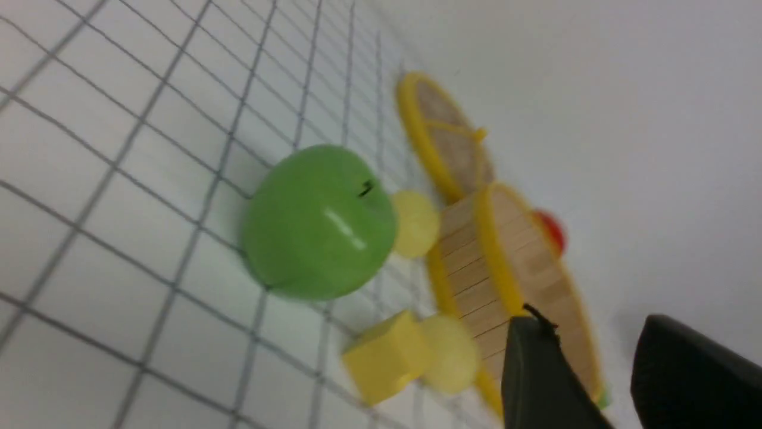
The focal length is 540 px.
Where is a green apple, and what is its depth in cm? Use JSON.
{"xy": [321, 218], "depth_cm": 25.1}
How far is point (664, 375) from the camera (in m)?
0.102
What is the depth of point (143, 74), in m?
0.281
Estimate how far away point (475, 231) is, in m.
0.456
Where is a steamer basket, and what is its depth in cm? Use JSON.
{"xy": [496, 267], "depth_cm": 43.1}
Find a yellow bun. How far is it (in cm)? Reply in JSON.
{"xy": [417, 212], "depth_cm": 41.5}
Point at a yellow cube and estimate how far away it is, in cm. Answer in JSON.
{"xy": [387, 358], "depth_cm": 30.2}
